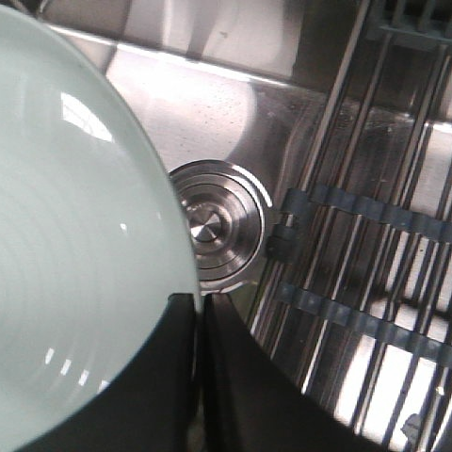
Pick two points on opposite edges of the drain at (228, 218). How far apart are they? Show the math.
Actual size ≈ 12.6 cm
Endpoints: (212, 160), (244, 276)
Size in the image = √((244 - 212)² + (276 - 160)²) = 120 px
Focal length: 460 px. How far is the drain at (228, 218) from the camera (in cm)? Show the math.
Distance from the camera = focal length · actual size / size in the image = 460 · 12.6 / 120 = 48.3 cm
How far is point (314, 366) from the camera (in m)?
0.330
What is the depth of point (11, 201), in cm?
14.5
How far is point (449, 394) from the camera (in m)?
0.324
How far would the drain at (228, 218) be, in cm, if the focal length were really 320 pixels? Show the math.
Distance from the camera = focal length · actual size / size in the image = 320 · 12.6 / 120 = 33.6 cm
